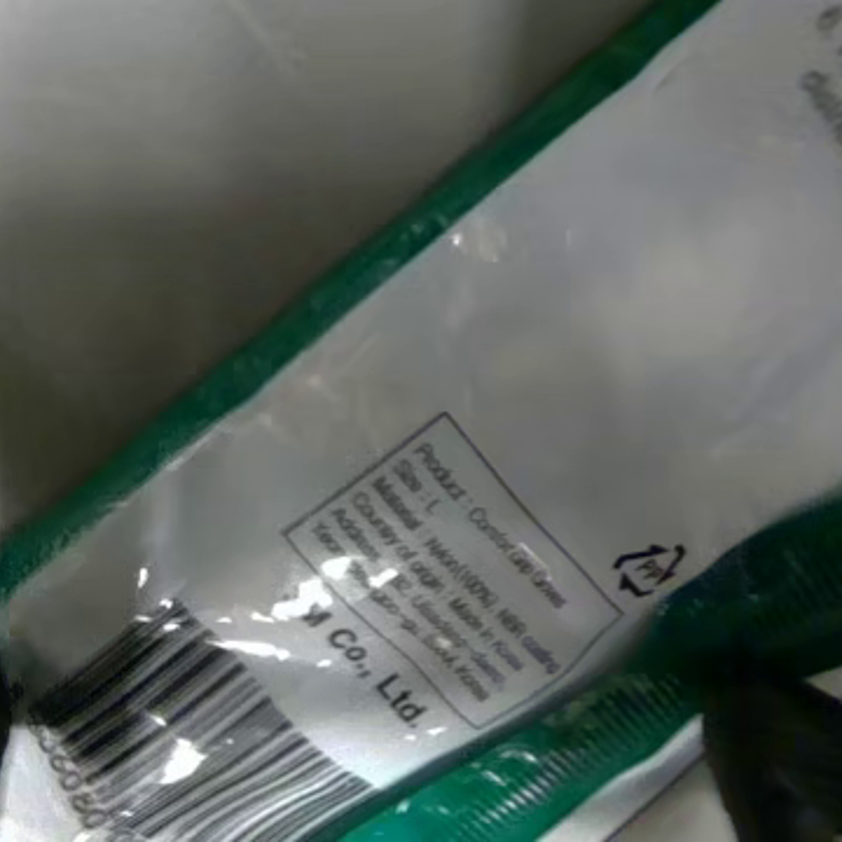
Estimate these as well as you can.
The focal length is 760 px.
(1) What tool-frame translation puts the tip on the packet at (733, 291)? Roughly is fine.
Solution: 4 cm to the right, 5 cm up, 0 cm back.
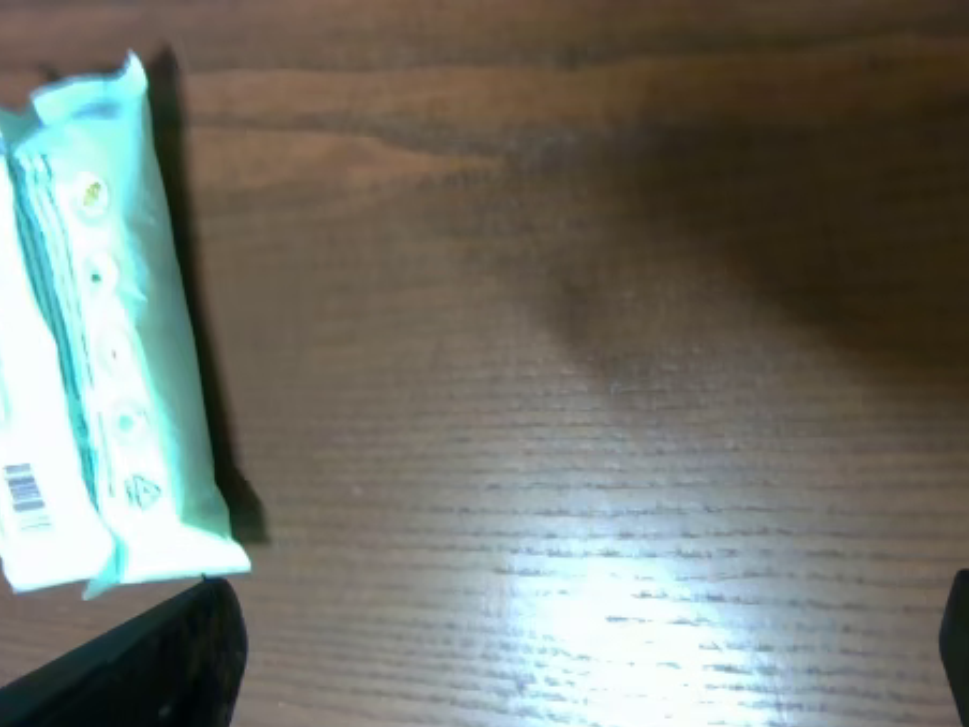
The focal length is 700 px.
(2) What tool-frame translation puts the tip on the pale green packet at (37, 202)? Roughly is fine.
Solution: 14 cm to the left, 4 cm up, 10 cm forward.
